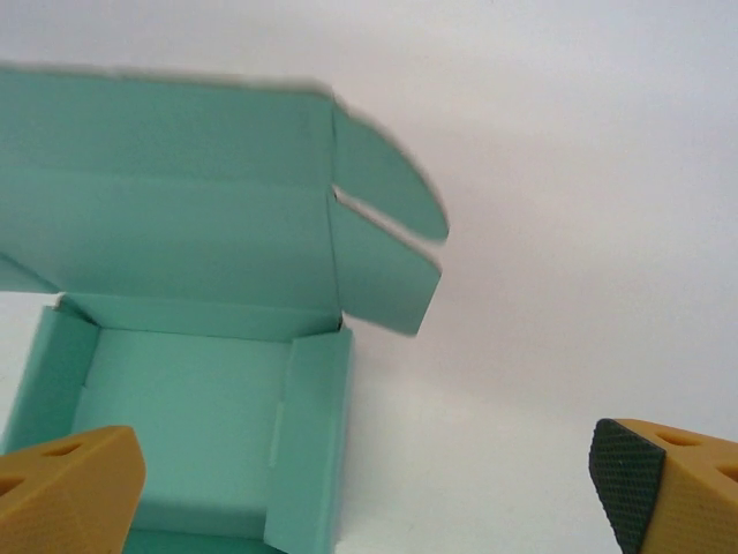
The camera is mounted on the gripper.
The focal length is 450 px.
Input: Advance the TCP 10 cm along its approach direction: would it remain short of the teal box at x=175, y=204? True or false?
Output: False.
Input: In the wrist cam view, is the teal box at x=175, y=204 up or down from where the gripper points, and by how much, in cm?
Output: up 3.4
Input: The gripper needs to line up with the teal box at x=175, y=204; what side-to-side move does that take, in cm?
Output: left 5.8
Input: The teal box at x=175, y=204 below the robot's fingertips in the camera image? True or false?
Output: False.
